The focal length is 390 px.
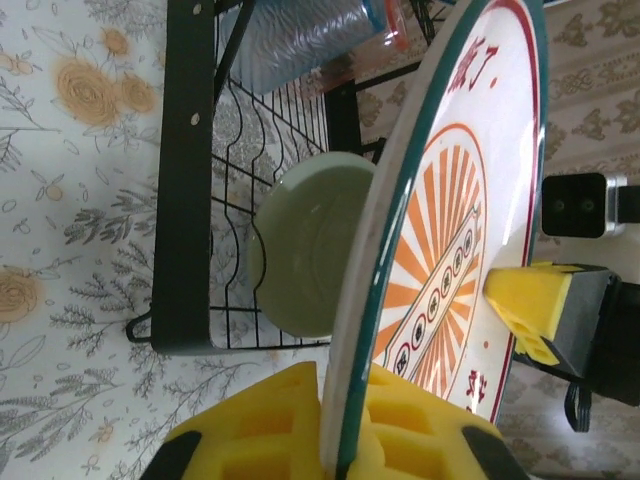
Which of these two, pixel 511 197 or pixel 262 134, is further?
pixel 262 134

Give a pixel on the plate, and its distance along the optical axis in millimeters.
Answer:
(450, 200), 140 millimeters

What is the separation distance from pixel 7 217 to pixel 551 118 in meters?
0.688

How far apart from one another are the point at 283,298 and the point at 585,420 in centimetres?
23.6

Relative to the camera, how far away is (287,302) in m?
0.333

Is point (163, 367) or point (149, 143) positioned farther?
point (149, 143)

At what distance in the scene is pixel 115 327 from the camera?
0.250m

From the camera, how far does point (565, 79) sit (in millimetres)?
591

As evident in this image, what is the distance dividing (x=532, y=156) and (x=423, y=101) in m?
0.146

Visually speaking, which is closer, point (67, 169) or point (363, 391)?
point (363, 391)

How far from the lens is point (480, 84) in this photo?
12.8 cm

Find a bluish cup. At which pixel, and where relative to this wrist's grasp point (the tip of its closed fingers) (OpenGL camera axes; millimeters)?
[310,35], offset (-14, 222, -261)

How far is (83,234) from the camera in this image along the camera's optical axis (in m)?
0.243

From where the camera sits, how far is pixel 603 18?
0.557m

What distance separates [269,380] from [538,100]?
15.7 centimetres

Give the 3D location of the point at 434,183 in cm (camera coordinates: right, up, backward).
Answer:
(3.5, 1.8, -12.3)

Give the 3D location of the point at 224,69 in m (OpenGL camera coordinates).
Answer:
(-0.070, 0.122, -0.276)

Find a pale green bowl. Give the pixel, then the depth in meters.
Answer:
(310, 255), 0.345 meters

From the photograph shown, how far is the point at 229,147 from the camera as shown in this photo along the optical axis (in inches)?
14.94

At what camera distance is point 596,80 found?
57.5 centimetres
